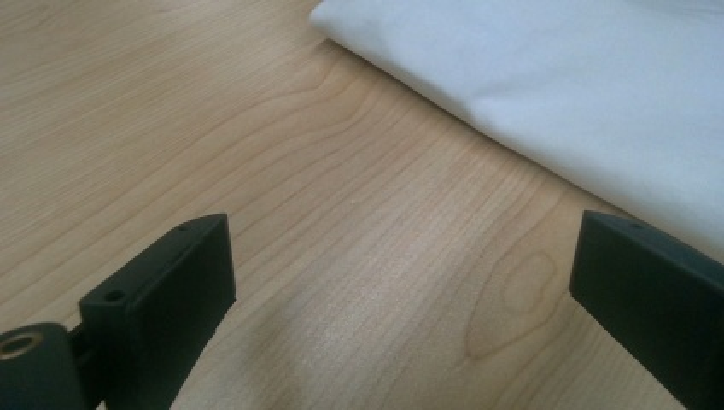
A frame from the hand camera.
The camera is 11.7 centimeters above the work surface.
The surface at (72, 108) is 0.0 centimeters above the work surface.
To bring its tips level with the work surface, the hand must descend 1.6 centimeters.
